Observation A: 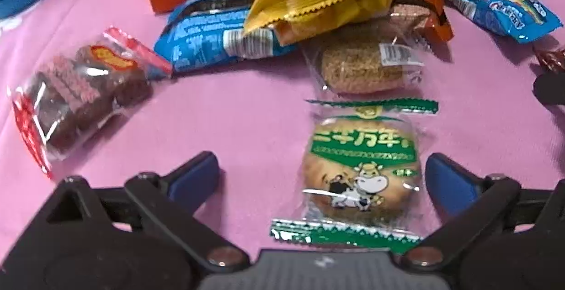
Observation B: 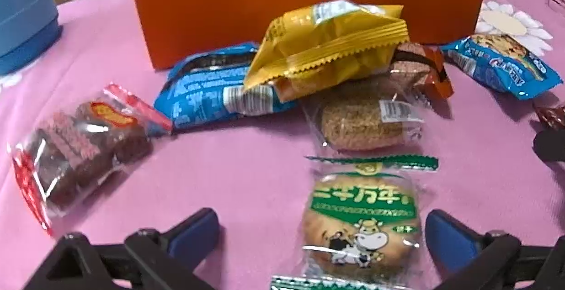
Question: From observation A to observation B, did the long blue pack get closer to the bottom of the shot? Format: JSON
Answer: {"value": "yes"}

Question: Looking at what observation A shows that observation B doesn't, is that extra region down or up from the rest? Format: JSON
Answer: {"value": "down"}

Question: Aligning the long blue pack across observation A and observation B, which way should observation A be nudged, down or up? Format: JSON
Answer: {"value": "down"}

